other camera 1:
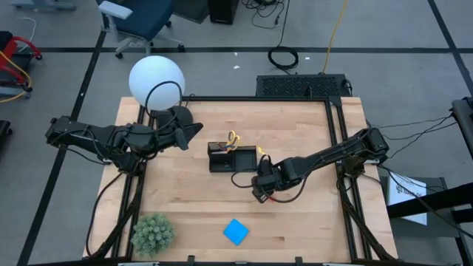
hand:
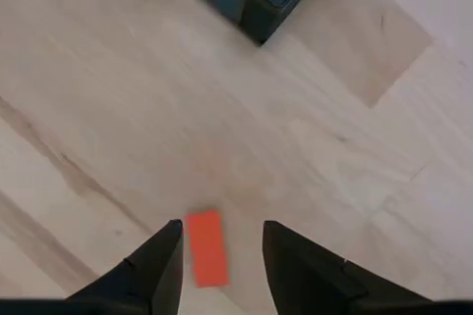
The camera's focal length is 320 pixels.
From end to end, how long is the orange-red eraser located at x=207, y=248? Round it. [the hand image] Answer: approx. 0.05 m
